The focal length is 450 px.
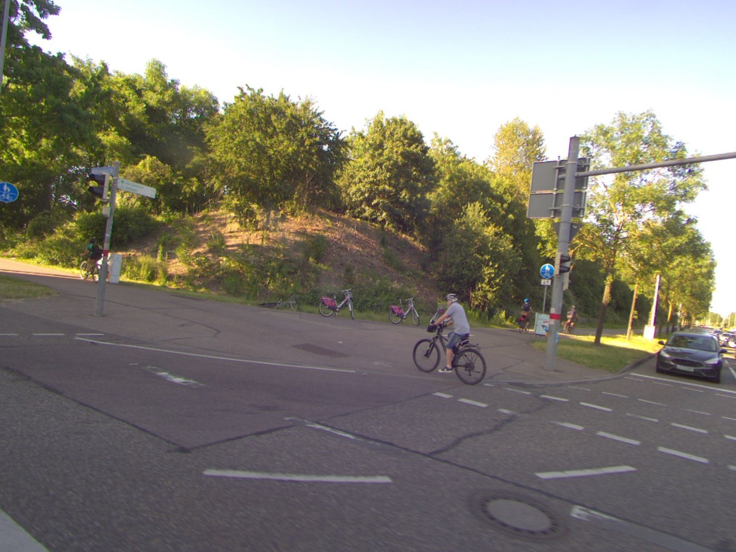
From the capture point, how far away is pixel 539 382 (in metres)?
10.3

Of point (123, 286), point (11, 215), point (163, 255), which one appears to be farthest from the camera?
point (11, 215)

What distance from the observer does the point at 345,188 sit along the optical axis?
36.9 m

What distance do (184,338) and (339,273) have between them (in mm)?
15060

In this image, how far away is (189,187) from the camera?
30.2 m

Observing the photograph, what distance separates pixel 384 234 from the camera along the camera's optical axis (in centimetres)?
3151

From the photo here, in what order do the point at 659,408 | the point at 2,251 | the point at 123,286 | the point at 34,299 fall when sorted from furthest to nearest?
the point at 2,251 > the point at 123,286 > the point at 34,299 > the point at 659,408

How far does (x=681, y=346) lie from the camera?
16.1m

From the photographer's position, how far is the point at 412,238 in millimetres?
38288

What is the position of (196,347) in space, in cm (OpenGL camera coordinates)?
(-339, -136, -905)

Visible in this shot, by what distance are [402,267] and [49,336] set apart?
74.1 ft

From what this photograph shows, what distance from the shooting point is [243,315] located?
1411 cm

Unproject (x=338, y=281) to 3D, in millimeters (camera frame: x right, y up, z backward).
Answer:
(-1429, -251, -22611)

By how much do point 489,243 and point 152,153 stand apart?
2589 centimetres

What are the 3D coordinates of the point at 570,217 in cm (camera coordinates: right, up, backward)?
(549, 153, -1218)

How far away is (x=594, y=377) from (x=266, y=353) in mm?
8798

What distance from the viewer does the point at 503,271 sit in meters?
28.2

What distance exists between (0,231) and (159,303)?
26.2 metres

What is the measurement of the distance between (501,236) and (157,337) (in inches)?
1177

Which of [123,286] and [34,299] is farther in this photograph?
[123,286]

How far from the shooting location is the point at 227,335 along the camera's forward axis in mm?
10788

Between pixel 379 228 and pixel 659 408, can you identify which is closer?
pixel 659 408

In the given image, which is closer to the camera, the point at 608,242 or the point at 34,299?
the point at 34,299
